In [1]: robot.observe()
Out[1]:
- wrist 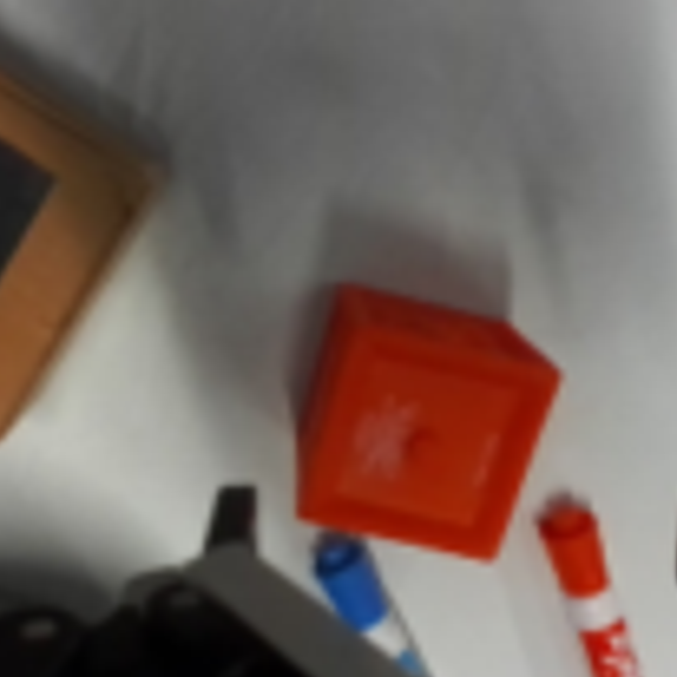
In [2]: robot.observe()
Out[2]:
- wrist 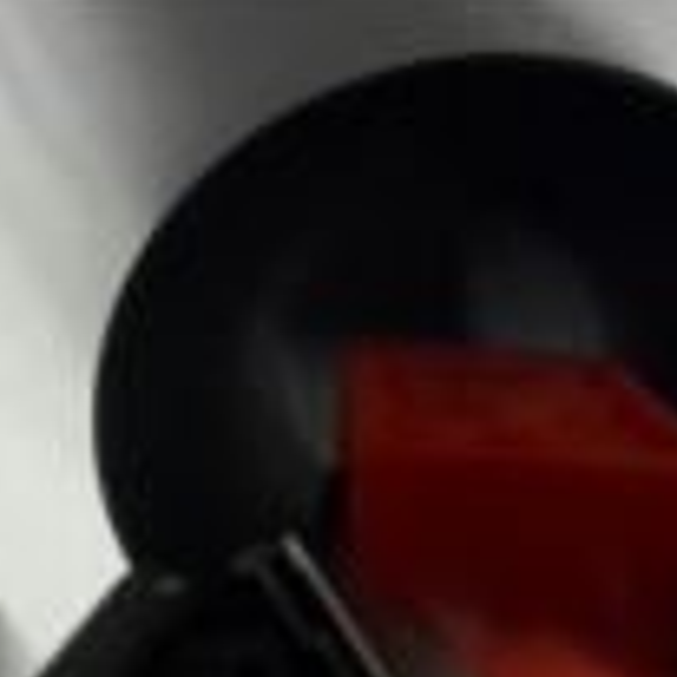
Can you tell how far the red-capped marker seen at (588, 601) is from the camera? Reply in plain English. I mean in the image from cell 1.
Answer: About 25.3 centimeters.
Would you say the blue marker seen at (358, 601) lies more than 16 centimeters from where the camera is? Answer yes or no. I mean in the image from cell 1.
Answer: yes
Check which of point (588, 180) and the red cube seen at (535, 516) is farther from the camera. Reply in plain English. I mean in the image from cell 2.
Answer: That would be point (588, 180).
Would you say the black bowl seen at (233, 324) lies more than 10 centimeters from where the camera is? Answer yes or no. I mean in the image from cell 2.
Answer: yes
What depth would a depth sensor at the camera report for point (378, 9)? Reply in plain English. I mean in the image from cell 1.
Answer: 22.2 centimeters.
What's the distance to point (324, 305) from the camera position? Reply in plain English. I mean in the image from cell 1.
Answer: Around 23.9 centimeters.
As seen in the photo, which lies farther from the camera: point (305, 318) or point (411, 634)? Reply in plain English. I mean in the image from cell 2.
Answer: Point (305, 318), it's more distant.
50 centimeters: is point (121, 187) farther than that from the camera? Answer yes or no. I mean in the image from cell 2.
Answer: no
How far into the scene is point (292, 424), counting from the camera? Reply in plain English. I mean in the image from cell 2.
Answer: Roughly 23.7 centimeters from the viewpoint.
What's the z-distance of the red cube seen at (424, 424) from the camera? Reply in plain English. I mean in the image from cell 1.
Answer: 19.6 centimeters, roughly.
